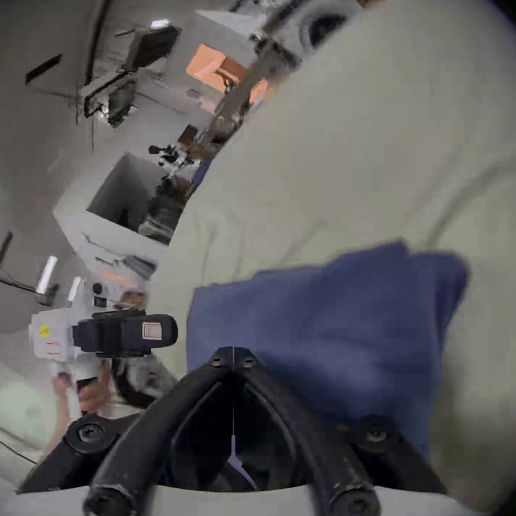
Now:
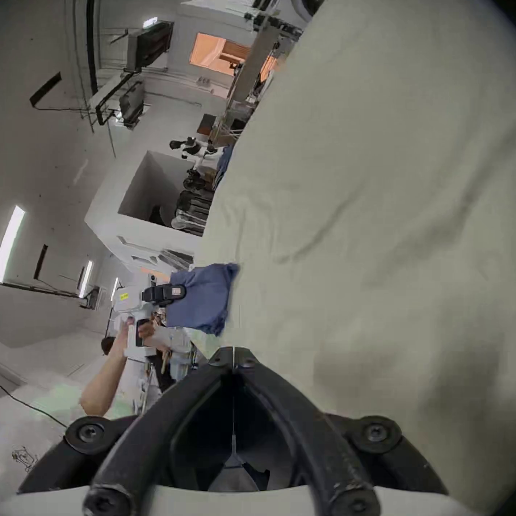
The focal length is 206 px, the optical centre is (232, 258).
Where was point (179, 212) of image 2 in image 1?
[148, 218]
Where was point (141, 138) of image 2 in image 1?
[122, 138]
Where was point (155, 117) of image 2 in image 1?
[140, 120]
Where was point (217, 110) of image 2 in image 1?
[201, 123]
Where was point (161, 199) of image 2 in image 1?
[131, 202]
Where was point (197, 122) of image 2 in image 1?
[180, 132]
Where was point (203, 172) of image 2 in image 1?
[176, 181]
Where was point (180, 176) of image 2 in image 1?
[153, 182]
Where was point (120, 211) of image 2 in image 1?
[89, 209]
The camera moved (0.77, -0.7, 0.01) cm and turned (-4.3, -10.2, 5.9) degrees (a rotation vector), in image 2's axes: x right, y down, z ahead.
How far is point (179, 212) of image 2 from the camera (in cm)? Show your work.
In image 1: (148, 218)
Lens distortion: too large to triangulate
Depth by eye ≈ 459.9 cm
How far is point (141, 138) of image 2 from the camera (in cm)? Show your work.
In image 1: (122, 138)
Lens distortion: too large to triangulate
Depth by eye ≈ 459.7 cm
